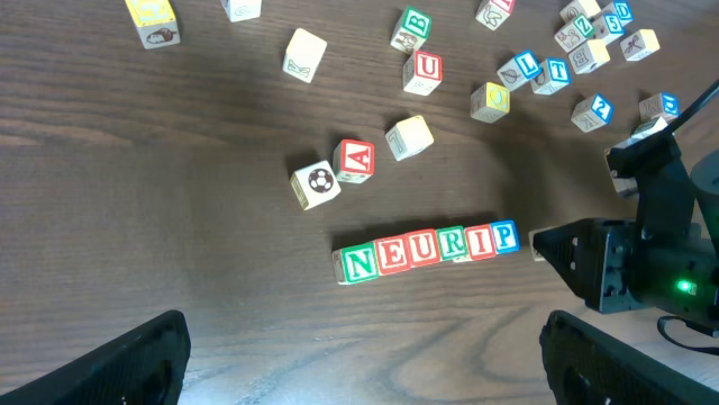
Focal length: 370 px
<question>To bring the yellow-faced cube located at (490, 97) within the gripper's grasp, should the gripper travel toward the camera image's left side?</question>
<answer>no</answer>
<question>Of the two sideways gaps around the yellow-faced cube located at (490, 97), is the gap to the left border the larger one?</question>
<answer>yes</answer>
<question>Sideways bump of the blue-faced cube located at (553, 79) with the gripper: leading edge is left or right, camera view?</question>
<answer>right</answer>
